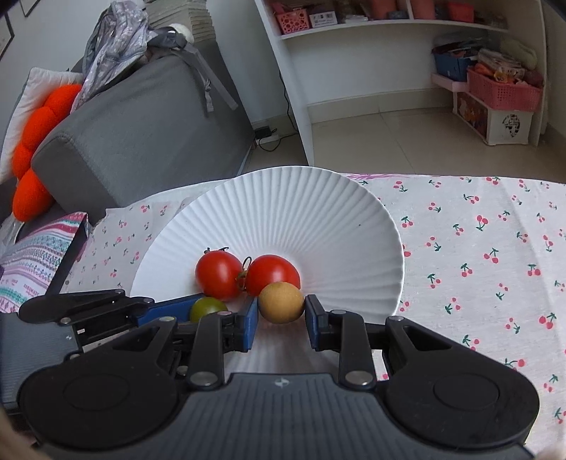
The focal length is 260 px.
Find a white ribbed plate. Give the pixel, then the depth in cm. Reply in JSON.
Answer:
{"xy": [318, 218], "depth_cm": 21.2}

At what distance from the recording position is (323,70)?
3.105 feet

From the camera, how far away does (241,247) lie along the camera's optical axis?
235 millimetres

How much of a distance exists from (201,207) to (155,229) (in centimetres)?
11.7

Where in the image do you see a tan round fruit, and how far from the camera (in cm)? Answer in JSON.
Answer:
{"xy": [281, 302], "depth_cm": 13.9}

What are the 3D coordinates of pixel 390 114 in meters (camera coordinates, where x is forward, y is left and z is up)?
(1.019, -0.496, 0.573)

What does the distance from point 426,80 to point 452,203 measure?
109.9cm

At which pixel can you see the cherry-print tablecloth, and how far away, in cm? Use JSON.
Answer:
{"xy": [477, 247], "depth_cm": 17.3}

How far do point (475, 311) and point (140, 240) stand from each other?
14.69 inches

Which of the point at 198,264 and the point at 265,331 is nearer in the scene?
the point at 265,331

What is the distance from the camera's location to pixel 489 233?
0.18 metres

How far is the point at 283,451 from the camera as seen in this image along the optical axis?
3.4 centimetres

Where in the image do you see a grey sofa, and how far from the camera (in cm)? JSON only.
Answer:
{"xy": [142, 116], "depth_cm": 43.9}

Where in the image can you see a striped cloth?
[31, 262]

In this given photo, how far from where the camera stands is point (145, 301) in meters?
0.16

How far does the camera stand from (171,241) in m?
0.23

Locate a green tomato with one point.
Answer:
[207, 306]

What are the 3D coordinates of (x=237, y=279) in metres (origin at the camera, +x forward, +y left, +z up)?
(0.191, 0.032, -0.028)

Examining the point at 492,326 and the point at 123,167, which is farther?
the point at 123,167

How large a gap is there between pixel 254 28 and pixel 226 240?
3.262ft

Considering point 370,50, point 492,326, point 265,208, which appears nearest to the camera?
point 492,326

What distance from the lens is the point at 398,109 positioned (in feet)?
3.35

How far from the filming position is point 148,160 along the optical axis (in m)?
0.47
